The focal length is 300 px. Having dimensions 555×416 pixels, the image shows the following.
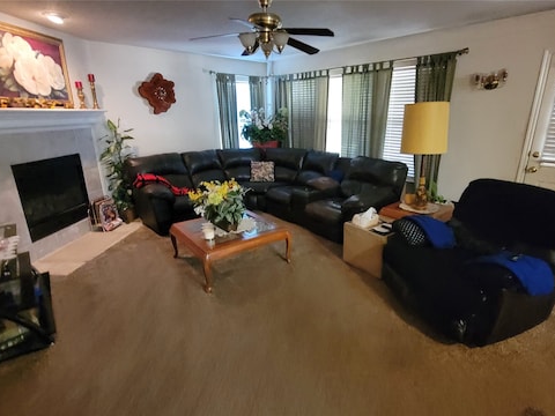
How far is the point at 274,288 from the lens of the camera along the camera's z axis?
8.59 ft

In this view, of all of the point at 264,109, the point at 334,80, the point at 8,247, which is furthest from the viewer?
the point at 264,109

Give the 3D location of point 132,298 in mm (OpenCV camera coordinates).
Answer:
(-1195, 755, 2555)

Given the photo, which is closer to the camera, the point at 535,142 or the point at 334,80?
the point at 535,142

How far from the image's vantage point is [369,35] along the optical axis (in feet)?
11.8

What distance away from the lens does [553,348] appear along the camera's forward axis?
182 centimetres

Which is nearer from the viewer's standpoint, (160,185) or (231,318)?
(231,318)

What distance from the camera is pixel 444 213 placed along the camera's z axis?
2.85 metres

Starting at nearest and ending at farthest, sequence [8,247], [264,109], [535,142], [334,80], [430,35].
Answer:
[8,247]
[535,142]
[430,35]
[334,80]
[264,109]

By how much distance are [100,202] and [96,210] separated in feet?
0.36

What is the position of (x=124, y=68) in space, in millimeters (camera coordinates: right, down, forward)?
(-2083, -1915, 4220)

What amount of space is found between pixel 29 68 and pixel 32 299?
243 centimetres

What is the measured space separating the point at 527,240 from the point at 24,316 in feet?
11.4

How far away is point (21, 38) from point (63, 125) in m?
0.87

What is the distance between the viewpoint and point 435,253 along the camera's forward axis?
2175 millimetres

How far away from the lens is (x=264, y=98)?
18.7 ft

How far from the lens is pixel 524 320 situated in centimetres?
182

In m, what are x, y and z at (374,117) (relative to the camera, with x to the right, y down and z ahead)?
(1.37, -1.28, 4.09)

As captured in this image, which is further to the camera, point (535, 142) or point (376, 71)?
point (376, 71)

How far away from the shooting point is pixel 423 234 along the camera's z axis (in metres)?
2.28

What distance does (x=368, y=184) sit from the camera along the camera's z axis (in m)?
3.81

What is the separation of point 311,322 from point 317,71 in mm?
4007

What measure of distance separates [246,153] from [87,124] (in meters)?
2.19
